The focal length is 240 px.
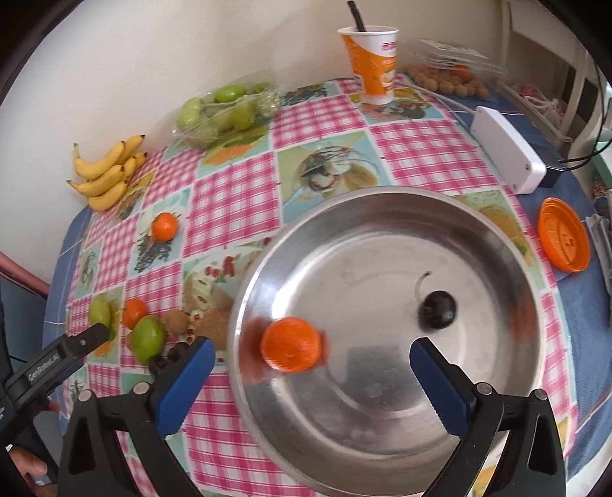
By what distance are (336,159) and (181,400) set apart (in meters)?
0.253

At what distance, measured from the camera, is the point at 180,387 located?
0.071 meters

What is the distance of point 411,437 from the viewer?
0.127 meters

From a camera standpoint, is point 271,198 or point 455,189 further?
point 271,198

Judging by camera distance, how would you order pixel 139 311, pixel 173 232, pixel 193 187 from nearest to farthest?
pixel 139 311 → pixel 173 232 → pixel 193 187

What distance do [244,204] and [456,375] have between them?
0.246 meters

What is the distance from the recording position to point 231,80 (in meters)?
0.312

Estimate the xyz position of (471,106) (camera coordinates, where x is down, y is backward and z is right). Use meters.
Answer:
(-0.258, -0.238, 0.256)

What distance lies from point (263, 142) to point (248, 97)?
0.273 ft

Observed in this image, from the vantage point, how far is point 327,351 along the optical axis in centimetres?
16.8

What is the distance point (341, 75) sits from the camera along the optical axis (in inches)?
12.65

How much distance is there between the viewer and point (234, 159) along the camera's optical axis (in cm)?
28.2

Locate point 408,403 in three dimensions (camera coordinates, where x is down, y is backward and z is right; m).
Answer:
(0.097, -0.139, 0.071)

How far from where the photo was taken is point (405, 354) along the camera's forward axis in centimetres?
15.3

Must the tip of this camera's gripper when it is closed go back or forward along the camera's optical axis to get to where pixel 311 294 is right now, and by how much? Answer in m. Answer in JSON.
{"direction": "forward", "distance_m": 0.058}

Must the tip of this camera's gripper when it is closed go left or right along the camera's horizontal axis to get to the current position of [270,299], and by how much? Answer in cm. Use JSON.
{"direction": "left", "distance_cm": 3.2}

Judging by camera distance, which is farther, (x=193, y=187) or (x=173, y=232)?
(x=193, y=187)

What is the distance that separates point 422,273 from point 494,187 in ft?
0.463

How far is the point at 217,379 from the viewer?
178 mm

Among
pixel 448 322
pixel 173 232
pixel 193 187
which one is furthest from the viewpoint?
pixel 193 187

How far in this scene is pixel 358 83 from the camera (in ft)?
0.840

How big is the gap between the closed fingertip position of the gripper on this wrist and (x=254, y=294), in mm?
62

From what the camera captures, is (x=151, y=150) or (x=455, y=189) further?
(x=151, y=150)

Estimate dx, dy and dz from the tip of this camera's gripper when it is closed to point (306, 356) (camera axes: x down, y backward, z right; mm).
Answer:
(20, -15, -4)

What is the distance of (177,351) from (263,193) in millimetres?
184

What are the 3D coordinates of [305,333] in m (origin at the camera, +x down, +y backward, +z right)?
(0.042, -0.150, -0.004)

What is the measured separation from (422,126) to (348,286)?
0.754ft
